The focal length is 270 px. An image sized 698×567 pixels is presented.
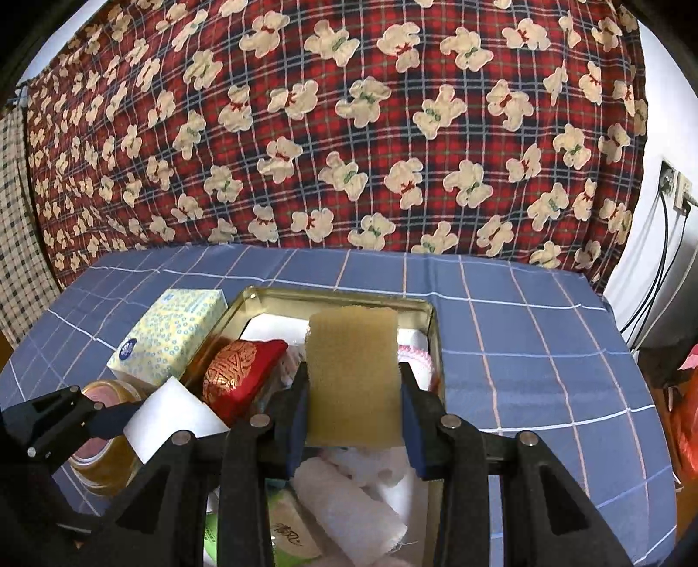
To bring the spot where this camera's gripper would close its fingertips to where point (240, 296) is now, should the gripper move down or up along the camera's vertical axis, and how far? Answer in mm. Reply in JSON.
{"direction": "up", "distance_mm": 40}

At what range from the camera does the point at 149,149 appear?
12.69 inches

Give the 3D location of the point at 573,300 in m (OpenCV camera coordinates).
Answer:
(0.348, 0.000, 0.314)

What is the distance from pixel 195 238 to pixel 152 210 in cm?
12.3

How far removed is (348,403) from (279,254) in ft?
1.206

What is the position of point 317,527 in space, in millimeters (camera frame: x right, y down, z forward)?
(-20, 132, 113)

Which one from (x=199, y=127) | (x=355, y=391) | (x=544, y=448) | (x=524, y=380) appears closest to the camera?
(x=544, y=448)

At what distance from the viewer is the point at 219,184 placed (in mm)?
378

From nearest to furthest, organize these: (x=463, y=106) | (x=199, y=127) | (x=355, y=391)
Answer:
(x=355, y=391) → (x=463, y=106) → (x=199, y=127)

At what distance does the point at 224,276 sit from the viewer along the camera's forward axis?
387 millimetres

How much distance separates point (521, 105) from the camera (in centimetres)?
24.0

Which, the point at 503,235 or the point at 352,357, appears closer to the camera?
the point at 352,357

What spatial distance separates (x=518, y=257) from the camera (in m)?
0.394

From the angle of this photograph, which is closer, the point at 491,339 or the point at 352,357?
the point at 352,357

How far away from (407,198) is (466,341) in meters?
0.229

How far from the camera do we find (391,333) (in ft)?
0.376

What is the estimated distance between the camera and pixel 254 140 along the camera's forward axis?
12.92 inches

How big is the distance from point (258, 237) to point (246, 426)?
1.433 feet

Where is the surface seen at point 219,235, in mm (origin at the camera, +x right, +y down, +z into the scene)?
(-253, -124, 456)

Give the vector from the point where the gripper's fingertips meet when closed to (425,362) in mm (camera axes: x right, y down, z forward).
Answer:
(50, 7, 51)

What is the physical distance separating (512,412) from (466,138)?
0.344 meters

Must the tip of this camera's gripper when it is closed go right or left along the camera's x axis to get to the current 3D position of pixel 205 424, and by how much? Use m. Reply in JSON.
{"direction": "left", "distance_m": 0.078}

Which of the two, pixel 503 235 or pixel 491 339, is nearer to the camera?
pixel 491 339

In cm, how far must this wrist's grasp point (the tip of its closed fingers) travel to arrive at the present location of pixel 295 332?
15.9

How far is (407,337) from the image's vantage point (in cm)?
26.3

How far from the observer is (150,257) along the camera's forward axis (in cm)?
45.8

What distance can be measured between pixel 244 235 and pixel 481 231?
0.411 meters
